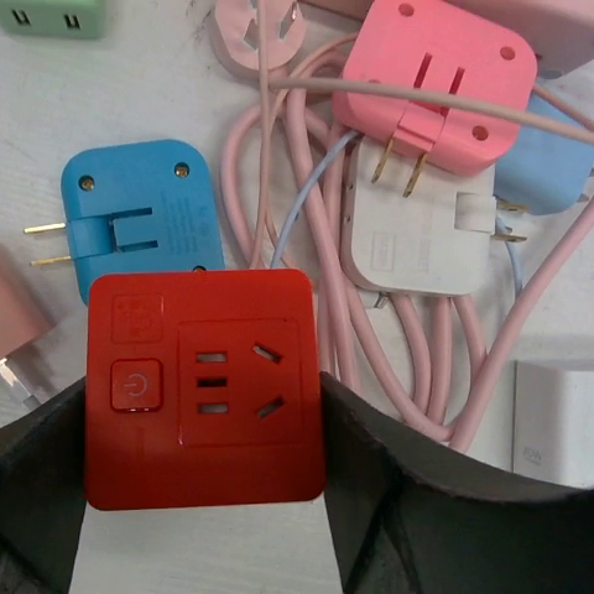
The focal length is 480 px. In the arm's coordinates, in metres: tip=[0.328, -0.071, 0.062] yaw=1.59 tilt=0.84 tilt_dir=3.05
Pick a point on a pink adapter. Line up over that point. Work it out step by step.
Pink adapter: at (438, 81)
Where the gripper would land: (209, 380)
Offset right in the picture: about 0.081 m
Offset up in the picture: about 0.102 m
Picture right, in the arm's axes = (cos(yaw), sin(yaw)) = (cos(1.59), sin(1.59)) = (-0.019, 1.000)
Picture up, in the arm's axes = (-sin(yaw), cos(yaw)) = (-1.000, -0.019)
Move = offset right * picture right + offset up * picture up = 0.081 * (-0.019, 1.000) + 0.102 * (-1.000, -0.019) = (-0.104, 0.079) m
Goal = tip + move = (0.328, -0.071) + (-0.104, 0.079) = (0.224, 0.008) m
Distance to move = sqrt((-0.104)^2 + 0.079^2) = 0.131 m
Lined up before the move (within 0.02 m)? 0.131 >= 0.02, so no
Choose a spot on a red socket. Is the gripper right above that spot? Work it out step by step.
Red socket: at (201, 359)
Where the gripper would land: (209, 380)
Offset right in the picture: about -0.005 m
Offset up in the picture: about 0.011 m
Picture right, in the arm's axes = (cos(yaw), sin(yaw)) = (cos(1.59), sin(1.59)) = (-0.019, 1.000)
Picture up, in the arm's axes = (-sin(yaw), cos(yaw)) = (-1.000, -0.019)
Move = offset right * picture right + offset up * picture up = -0.005 * (-0.019, 1.000) + 0.011 * (-1.000, -0.019) = (-0.011, -0.005) m
Goal = tip + move = (0.328, -0.071) + (-0.011, -0.005) = (0.317, -0.076) m
Distance to move = sqrt((-0.011)^2 + (-0.005)^2) = 0.012 m
Lined up (within 0.02 m)? 0.012 < 0.02, so yes
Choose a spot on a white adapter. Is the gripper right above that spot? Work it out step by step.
White adapter: at (426, 236)
Where the gripper would land: (209, 380)
Offset right in the picture: about 0.084 m
Offset up in the picture: about 0.049 m
Picture right, in the arm's axes = (cos(yaw), sin(yaw)) = (cos(1.59), sin(1.59)) = (-0.019, 1.000)
Picture up, in the arm's axes = (-sin(yaw), cos(yaw)) = (-1.000, -0.019)
Move = offset right * picture right + offset up * picture up = 0.084 * (-0.019, 1.000) + 0.049 * (-1.000, -0.019) = (-0.051, 0.083) m
Goal = tip + move = (0.328, -0.071) + (-0.051, 0.083) = (0.277, 0.012) m
Distance to move = sqrt((-0.051)^2 + 0.083^2) = 0.097 m
Lined up (within 0.02 m)? 0.097 >= 0.02, so no
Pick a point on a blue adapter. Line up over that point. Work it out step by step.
Blue adapter: at (142, 217)
Where the gripper would land: (209, 380)
Offset right in the picture: about -0.022 m
Offset up in the picture: about 0.055 m
Picture right, in the arm's axes = (cos(yaw), sin(yaw)) = (cos(1.59), sin(1.59)) = (-0.019, 1.000)
Picture up, in the arm's axes = (-sin(yaw), cos(yaw)) = (-1.000, -0.019)
Move = offset right * picture right + offset up * picture up = -0.022 * (-0.019, 1.000) + 0.055 * (-1.000, -0.019) = (-0.055, -0.023) m
Goal = tip + move = (0.328, -0.071) + (-0.055, -0.023) = (0.273, -0.094) m
Distance to move = sqrt((-0.055)^2 + (-0.023)^2) = 0.060 m
Lined up before the move (within 0.02 m)? 0.060 >= 0.02, so no
